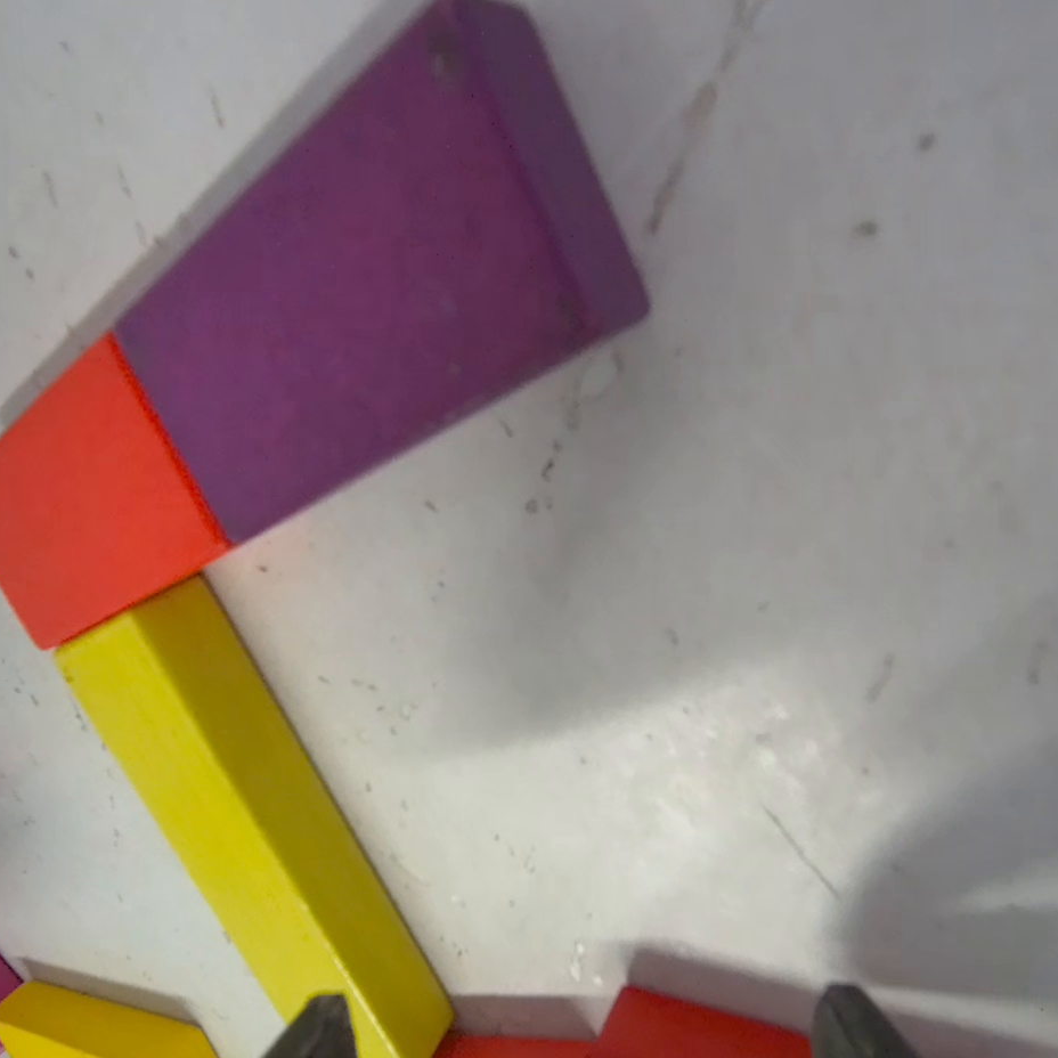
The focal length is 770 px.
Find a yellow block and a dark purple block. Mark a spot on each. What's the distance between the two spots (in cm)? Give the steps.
Yellow block: pixel (162, 675), depth ≈ 11.8 cm
Dark purple block: pixel (413, 266), depth ≈ 7.2 cm
Gap across the image ≈ 6.3 cm
Depth gap = 11.8 - 7.2 = 4.6 cm
Total distance = √(gap across the image² + depth gap²) = √(6.3² + 4.6²) = 7.8 cm
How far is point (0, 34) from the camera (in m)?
0.101
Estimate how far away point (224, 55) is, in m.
0.088
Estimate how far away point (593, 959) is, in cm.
12.4
